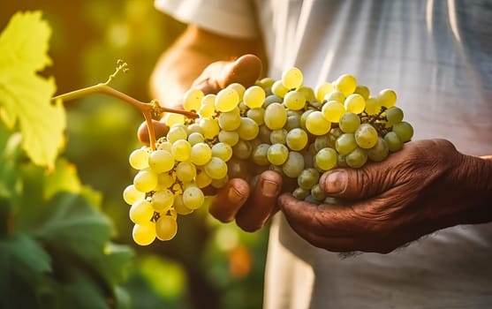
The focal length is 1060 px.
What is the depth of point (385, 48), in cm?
98.0
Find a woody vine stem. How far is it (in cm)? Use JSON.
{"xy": [140, 106], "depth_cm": 79.7}
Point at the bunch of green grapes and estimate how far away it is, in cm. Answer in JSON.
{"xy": [261, 144], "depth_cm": 86.4}
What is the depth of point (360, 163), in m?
0.831
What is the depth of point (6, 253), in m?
0.895
